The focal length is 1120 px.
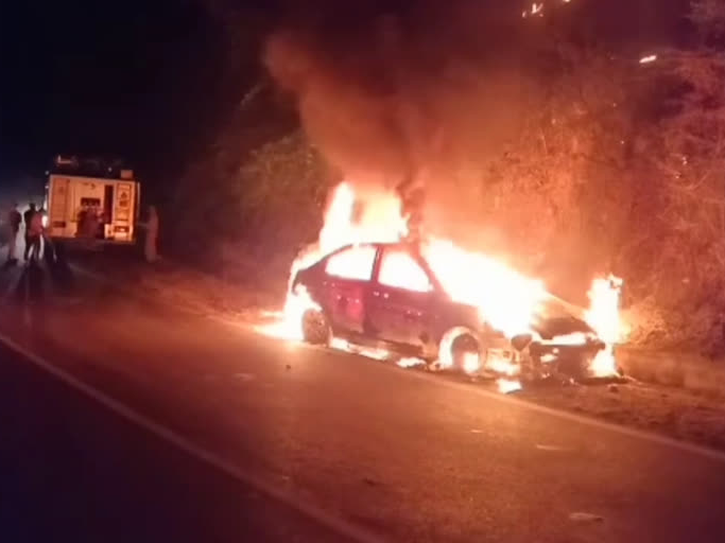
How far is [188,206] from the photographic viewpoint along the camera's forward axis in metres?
36.6

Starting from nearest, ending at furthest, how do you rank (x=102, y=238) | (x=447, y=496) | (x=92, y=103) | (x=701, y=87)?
(x=447, y=496) → (x=701, y=87) → (x=102, y=238) → (x=92, y=103)

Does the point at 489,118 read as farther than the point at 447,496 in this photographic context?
Yes

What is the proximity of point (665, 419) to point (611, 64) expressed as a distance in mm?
7716

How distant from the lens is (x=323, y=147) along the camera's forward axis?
22.6m

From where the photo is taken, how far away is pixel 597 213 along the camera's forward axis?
1642 centimetres

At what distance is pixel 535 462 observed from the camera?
8176mm

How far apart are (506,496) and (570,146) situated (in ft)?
32.9

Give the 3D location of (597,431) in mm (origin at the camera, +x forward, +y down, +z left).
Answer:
(9499, 1352, -1986)

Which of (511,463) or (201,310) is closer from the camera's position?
(511,463)

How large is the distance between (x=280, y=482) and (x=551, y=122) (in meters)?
10.5

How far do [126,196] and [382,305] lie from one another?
812 inches

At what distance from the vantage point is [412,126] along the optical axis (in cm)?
2071

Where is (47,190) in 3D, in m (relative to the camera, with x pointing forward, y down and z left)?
(32.53, -2.36, 9.15)

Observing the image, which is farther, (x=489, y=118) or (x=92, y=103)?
(x=92, y=103)

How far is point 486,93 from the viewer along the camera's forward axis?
19585 millimetres

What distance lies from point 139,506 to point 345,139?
1548 cm

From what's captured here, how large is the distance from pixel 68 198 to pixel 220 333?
17739 mm

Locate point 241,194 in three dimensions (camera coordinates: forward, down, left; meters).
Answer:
(29.91, -2.05, 3.23)

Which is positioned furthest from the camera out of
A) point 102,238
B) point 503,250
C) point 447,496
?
point 102,238

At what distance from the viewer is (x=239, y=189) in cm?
2979

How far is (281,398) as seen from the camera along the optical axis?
34.8 feet

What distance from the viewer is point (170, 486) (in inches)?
284
